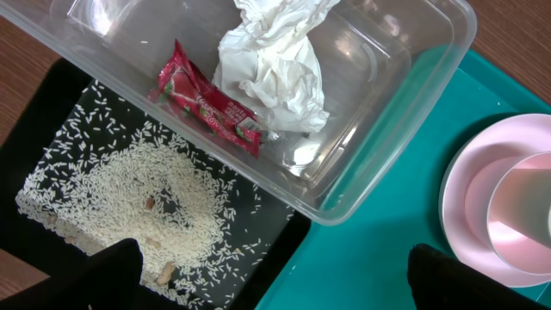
Input: From fingertips to the white napkin @ (271, 70), what's the distance? In meters, please. Leave out the unit.
Output: 0.193
Input: Am I, at my fingertips, closer than 0.09 m to the red sauce packet @ (211, 98)? Answer yes or no.
Output: no
